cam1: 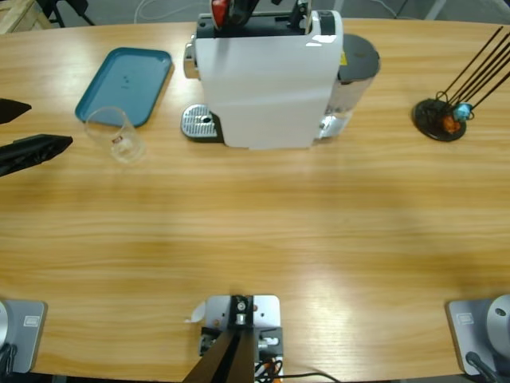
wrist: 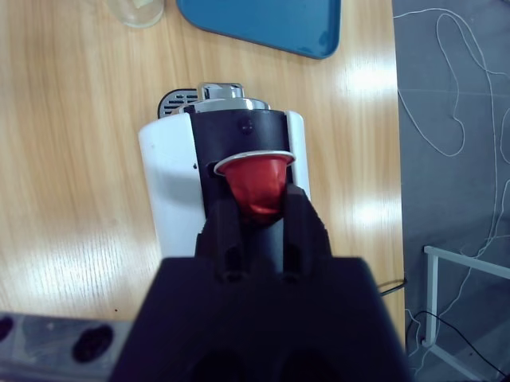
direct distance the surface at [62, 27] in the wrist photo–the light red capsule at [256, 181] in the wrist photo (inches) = 12.8
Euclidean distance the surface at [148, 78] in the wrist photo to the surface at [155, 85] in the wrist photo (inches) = 0.4
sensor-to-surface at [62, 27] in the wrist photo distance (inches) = 9.9
